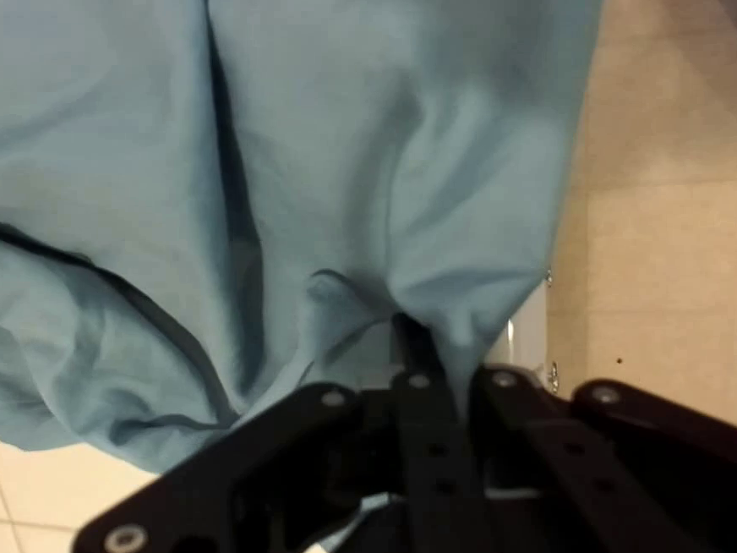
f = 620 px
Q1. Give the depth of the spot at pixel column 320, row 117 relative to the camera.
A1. about 15.8 cm

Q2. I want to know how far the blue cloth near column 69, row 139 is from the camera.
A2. about 16.8 cm

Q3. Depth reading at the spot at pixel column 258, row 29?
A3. about 15.3 cm

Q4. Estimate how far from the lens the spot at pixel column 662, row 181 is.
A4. about 105.2 cm

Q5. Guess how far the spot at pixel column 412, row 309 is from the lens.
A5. about 14.8 cm

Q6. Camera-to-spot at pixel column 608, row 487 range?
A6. about 9.2 cm

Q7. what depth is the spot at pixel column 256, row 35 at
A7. about 15.3 cm

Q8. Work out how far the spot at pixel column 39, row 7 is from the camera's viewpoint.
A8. about 15.9 cm

